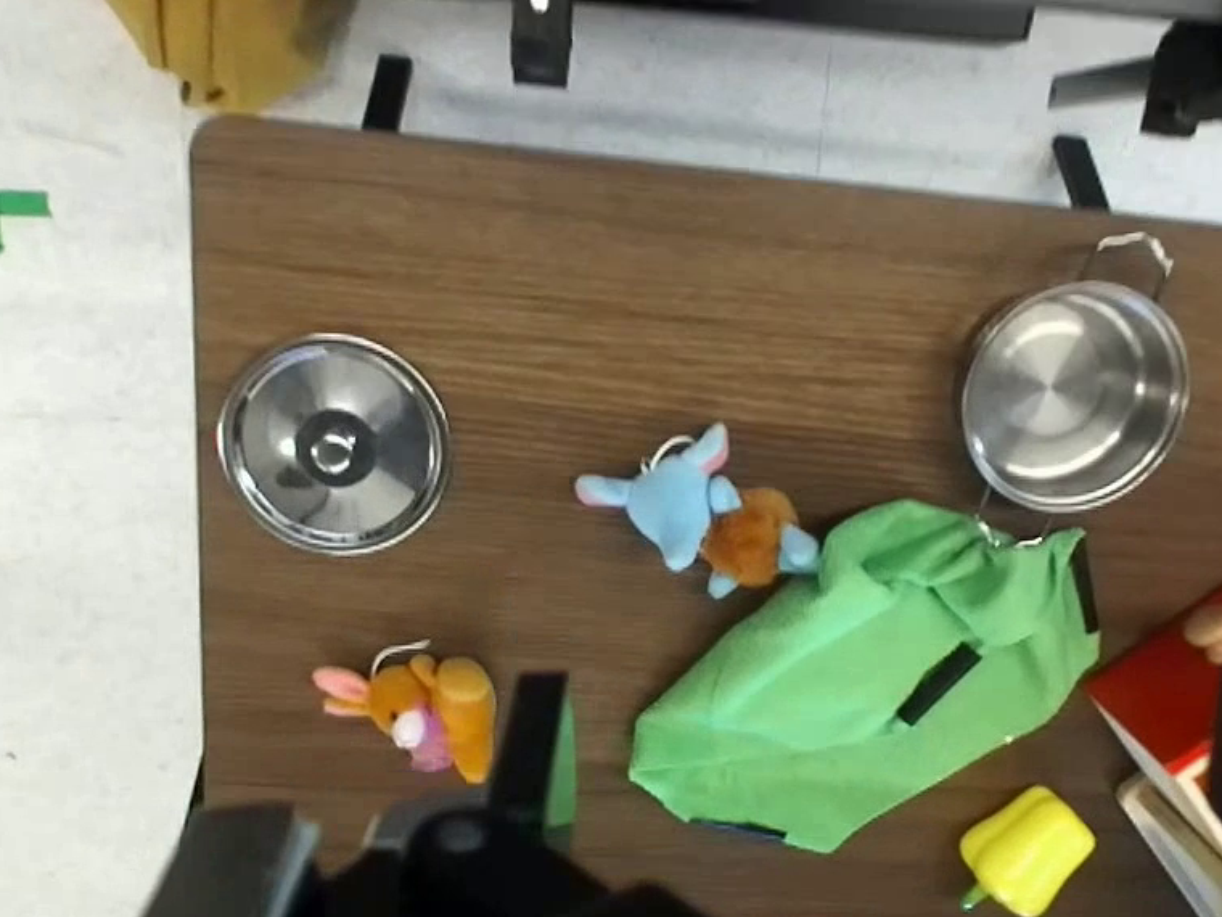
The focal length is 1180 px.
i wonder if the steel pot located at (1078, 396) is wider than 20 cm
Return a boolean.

False

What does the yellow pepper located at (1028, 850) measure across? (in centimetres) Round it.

7 cm wide.

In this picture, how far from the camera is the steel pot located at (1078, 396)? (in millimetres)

Depth: 530 mm.

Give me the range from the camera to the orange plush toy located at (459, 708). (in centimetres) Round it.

About 53 cm from the camera.

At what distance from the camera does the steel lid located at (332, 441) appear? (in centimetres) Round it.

Maybe 51 cm.

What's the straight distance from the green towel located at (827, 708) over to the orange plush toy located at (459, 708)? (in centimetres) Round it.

Best guess: 18 cm.

